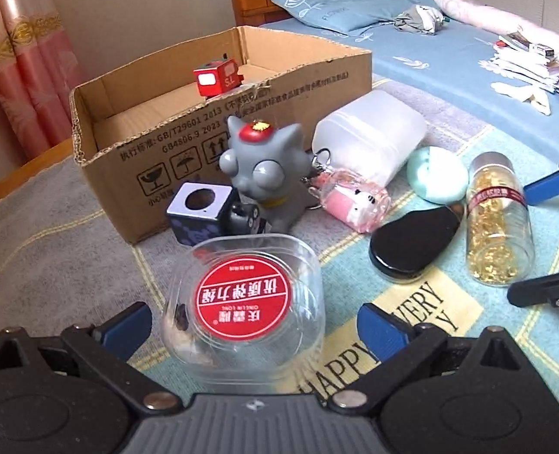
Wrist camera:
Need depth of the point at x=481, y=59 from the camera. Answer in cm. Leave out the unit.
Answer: 77.3
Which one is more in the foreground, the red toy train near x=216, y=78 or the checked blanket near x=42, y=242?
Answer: checked blanket
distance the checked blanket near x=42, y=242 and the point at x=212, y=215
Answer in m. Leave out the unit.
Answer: 0.178
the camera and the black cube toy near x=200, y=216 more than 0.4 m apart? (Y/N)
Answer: N
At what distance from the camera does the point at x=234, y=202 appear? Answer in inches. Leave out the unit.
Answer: 6.9
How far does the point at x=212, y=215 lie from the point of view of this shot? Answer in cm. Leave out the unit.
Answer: 16.3
